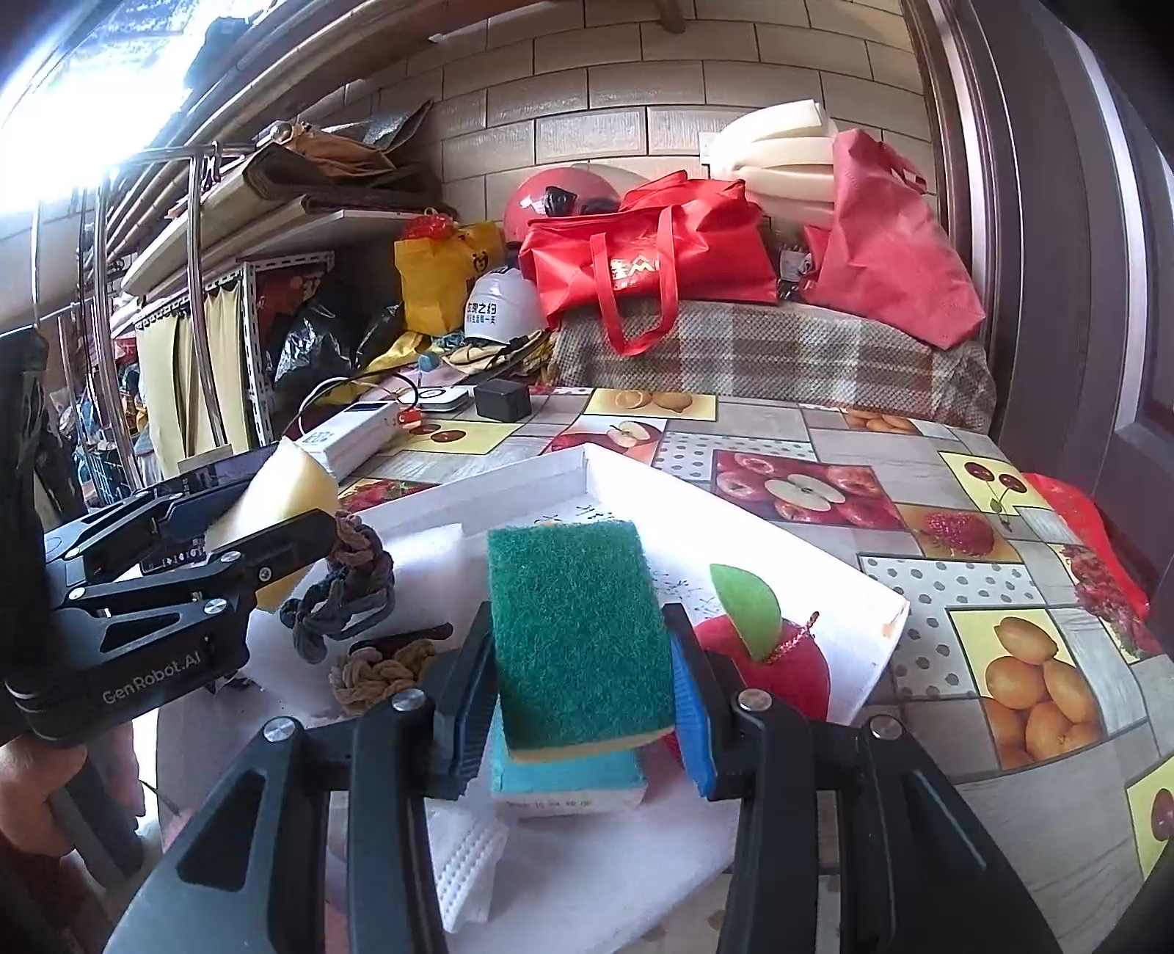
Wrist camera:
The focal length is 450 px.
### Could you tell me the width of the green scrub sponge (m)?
0.040 m

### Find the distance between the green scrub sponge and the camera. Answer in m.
0.101 m

